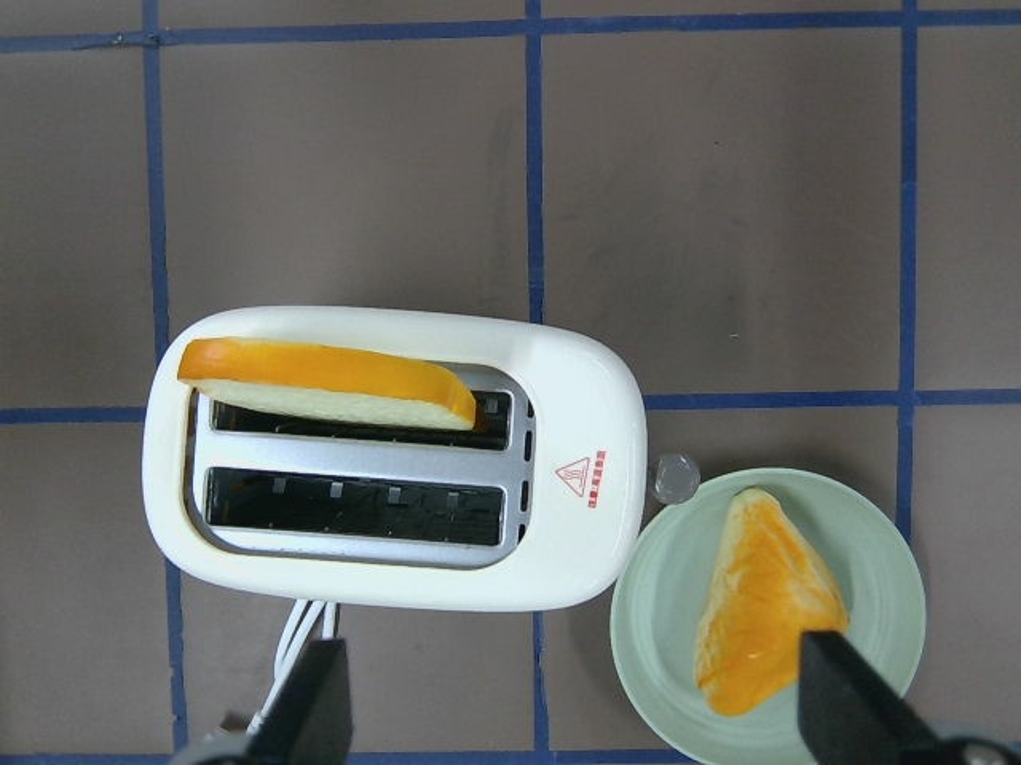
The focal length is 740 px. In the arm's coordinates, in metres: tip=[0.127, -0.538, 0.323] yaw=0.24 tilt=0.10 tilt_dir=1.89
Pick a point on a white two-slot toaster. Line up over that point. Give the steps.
White two-slot toaster: at (512, 513)
Spot straight below the gripper: (546, 513)
Error right in the picture ≈ -0.015 m
Error up in the picture ≈ -0.002 m
Picture right, in the arm's axes = (cos(yaw), sin(yaw)) = (cos(0.24), sin(0.24)) = (0.971, 0.238)
Picture up, in the arm's axes = (-sin(yaw), cos(yaw)) = (-0.238, 0.971)
Move = error right × picture right + error up × picture up = -0.015 × (0.971, 0.238) + (-0.002) × (-0.238, 0.971) = (-0.014, -0.006) m
New position = tip + move = (0.127, -0.538) + (-0.014, -0.006) = (0.113, -0.544) m
Distance to move = √((-0.014)² + (-0.006)²) = 0.015 m
Lined up before the move (within 0.02 m)? 0.015 < 0.02, so yes
